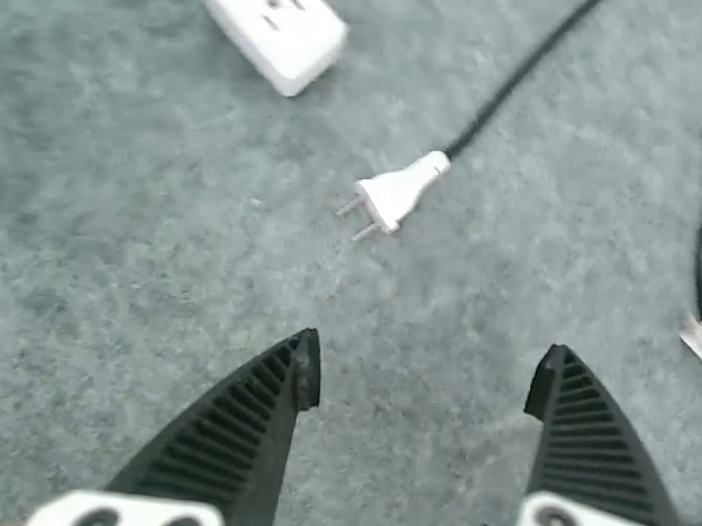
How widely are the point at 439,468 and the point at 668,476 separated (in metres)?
0.14

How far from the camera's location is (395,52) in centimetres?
22.0

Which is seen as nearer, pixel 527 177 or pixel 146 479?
pixel 146 479

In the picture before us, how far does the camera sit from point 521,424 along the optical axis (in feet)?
0.79

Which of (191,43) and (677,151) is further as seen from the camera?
(677,151)

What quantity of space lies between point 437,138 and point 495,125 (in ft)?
0.10

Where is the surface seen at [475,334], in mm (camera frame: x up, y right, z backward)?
(-33, 58, -232)

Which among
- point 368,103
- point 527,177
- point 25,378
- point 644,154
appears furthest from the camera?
point 644,154

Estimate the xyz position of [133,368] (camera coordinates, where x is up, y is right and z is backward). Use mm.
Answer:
(-39, -81, -190)

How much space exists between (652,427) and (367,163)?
0.20 m

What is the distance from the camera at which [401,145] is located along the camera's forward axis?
8.69 inches

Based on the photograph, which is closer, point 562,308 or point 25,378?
point 25,378

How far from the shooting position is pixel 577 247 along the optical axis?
0.818 feet

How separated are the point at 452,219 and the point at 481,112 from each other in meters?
0.05

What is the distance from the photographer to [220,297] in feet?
0.65

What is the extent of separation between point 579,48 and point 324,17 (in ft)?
0.45

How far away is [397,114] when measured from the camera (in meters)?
0.22

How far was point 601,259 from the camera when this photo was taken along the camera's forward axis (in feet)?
0.83

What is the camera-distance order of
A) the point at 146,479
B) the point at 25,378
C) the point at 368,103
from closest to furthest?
1. the point at 146,479
2. the point at 25,378
3. the point at 368,103

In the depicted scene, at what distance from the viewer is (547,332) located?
244 mm

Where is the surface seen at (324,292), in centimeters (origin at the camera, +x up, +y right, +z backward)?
(-1.2, -1.1, -21.1)

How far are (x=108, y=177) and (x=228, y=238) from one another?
0.154ft

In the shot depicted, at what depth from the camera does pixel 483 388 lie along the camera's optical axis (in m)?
0.23
